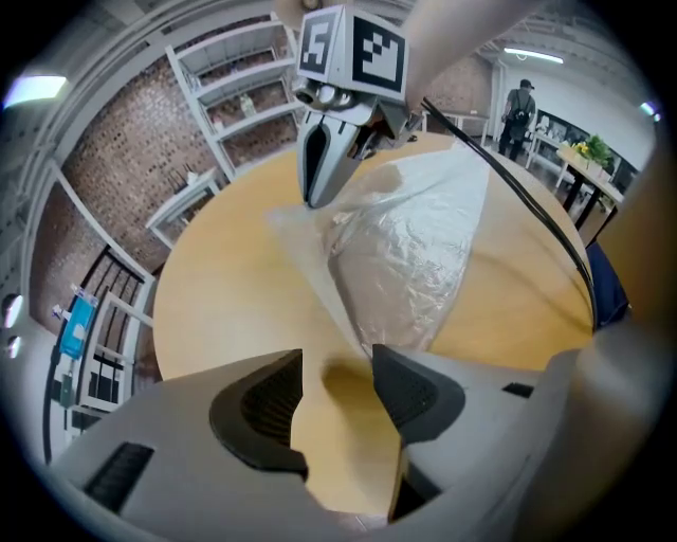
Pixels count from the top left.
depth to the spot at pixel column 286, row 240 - 8.2 inches
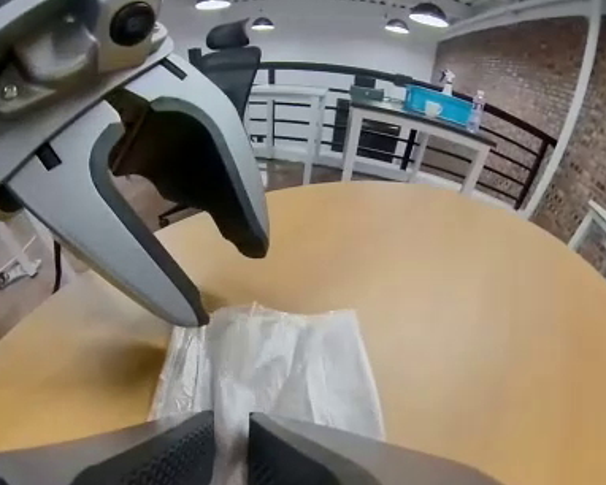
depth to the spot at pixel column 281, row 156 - 100.1 inches
